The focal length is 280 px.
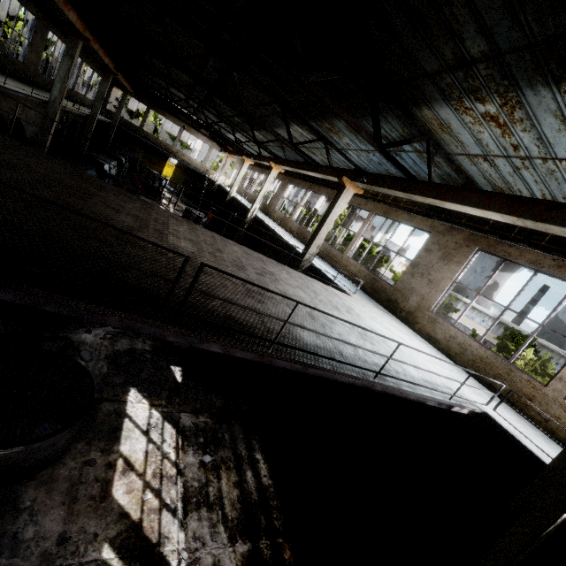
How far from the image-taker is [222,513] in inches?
214

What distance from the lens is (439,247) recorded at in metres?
10.8

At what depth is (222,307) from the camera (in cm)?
358

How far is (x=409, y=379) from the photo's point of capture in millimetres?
4992

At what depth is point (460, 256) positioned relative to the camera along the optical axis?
32.7ft

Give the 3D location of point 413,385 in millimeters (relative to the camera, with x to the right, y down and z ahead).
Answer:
(2227, 1744, 4832)

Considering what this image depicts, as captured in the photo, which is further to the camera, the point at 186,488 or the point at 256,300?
the point at 186,488

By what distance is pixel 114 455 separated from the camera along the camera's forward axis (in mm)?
5332

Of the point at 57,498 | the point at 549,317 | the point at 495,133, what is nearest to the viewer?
the point at 57,498

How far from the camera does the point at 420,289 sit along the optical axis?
35.3ft

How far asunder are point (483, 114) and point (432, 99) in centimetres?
124

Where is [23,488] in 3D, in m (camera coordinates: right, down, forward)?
(-3.92, 3.10, 4.27)

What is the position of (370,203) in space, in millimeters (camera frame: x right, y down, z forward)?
(4598, -4178, 14938)

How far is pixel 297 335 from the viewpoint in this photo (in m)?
4.06

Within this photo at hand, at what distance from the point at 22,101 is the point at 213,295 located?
25002 millimetres

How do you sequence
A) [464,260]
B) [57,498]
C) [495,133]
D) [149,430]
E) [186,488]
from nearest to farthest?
[57,498] → [186,488] → [149,430] → [495,133] → [464,260]

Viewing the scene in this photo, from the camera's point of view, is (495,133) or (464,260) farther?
(464,260)

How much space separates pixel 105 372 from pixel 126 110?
40422 millimetres

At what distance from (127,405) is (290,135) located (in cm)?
1304

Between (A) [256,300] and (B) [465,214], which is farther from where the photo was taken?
(B) [465,214]

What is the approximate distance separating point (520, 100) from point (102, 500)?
1054cm

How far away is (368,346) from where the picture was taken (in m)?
5.50

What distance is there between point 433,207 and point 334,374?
10.4 meters
